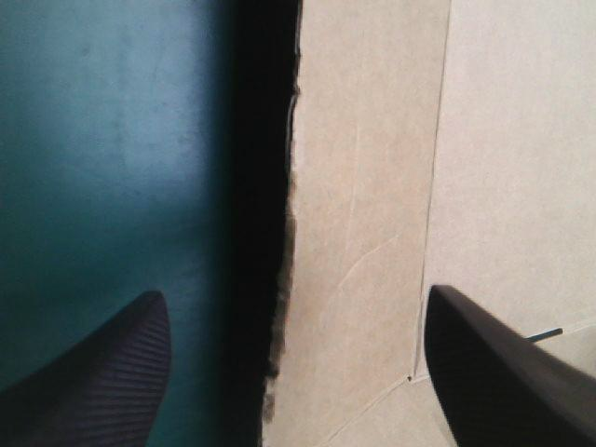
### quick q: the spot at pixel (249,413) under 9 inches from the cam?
Yes

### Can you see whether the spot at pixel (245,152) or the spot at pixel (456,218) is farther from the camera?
The spot at pixel (456,218)

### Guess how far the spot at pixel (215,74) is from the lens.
6.0 inches

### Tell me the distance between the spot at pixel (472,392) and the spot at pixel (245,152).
4.0 inches

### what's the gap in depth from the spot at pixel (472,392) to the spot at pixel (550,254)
6.4 inches

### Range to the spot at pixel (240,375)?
6.7 inches

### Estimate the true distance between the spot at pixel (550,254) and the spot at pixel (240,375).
7.4 inches

